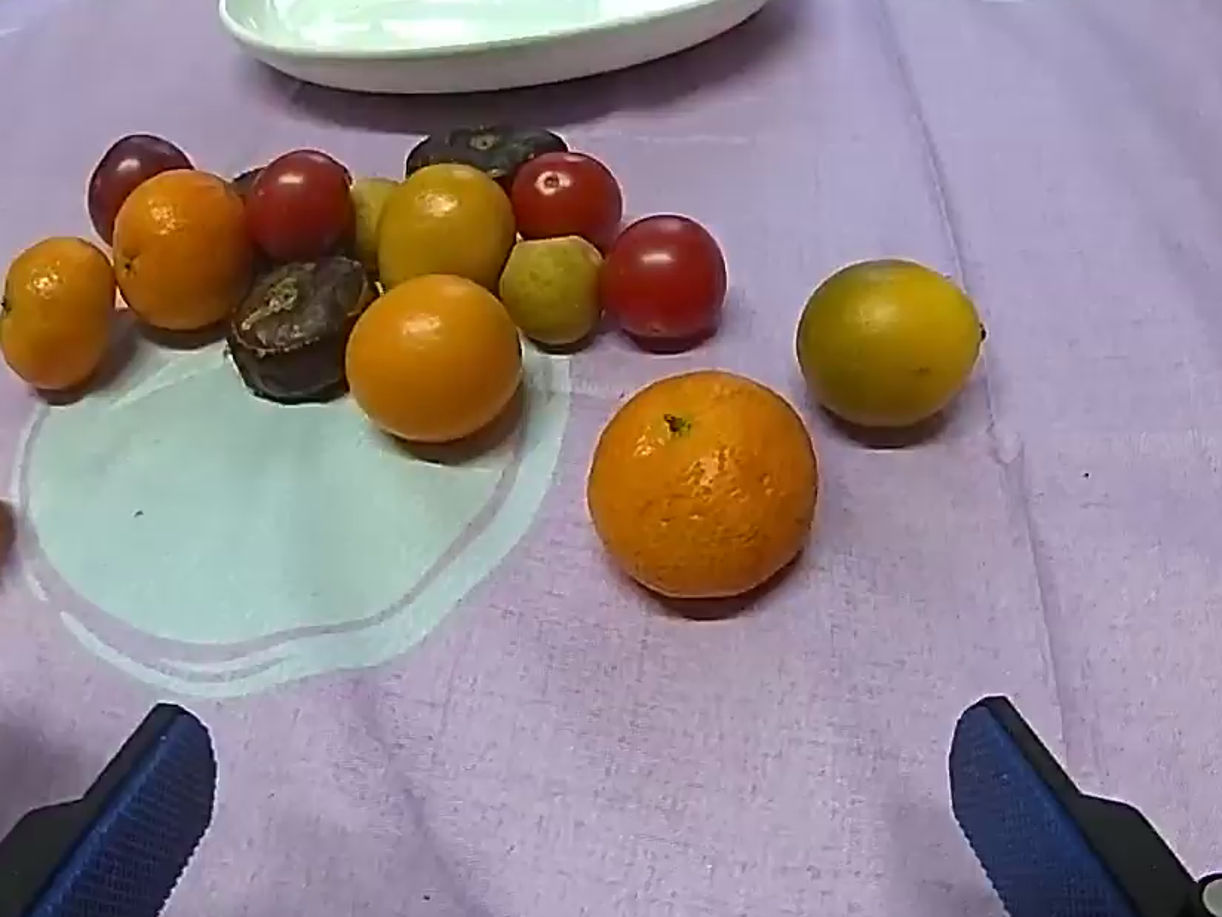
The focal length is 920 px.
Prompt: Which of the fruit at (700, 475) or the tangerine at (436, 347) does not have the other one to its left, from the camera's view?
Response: the tangerine

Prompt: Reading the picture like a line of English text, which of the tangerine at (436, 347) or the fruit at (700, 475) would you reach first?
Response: the tangerine

